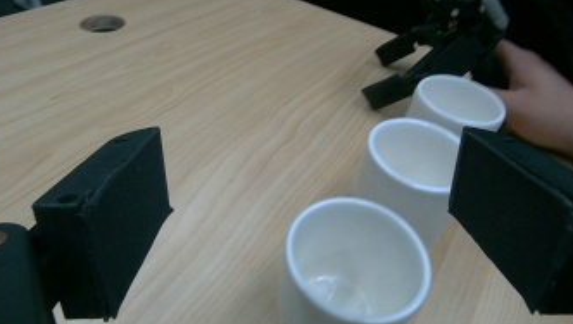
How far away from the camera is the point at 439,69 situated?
0.32 m

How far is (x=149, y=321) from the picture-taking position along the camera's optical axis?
0.652 ft

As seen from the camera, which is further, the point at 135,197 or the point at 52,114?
the point at 52,114

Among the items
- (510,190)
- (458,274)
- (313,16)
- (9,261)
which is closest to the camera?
(9,261)

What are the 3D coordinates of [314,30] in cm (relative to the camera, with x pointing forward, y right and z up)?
(48.4, 3.7, 17.1)

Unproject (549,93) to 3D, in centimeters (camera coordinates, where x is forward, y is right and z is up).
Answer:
(31.1, 22.1, 5.7)

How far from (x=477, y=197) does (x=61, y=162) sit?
0.28 m

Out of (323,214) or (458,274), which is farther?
(458,274)

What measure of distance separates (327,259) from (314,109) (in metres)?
0.18

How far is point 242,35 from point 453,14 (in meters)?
0.24

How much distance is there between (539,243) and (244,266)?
0.585 ft

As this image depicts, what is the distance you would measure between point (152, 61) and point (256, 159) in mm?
179

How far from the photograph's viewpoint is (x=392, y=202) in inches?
8.24

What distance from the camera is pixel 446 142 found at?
0.23 meters

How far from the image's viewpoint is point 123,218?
7.8 centimetres

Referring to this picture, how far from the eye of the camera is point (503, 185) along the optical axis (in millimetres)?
84

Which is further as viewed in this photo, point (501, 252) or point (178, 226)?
point (178, 226)

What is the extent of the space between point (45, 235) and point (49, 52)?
1.288 ft

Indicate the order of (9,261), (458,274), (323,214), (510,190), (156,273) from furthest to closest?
(458,274) > (156,273) > (323,214) > (510,190) > (9,261)

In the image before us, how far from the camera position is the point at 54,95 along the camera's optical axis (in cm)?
33.1

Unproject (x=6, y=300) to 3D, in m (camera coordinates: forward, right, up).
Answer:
(0.053, -0.040, -0.020)

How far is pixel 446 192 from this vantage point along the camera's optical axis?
196mm

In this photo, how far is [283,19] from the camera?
498 mm
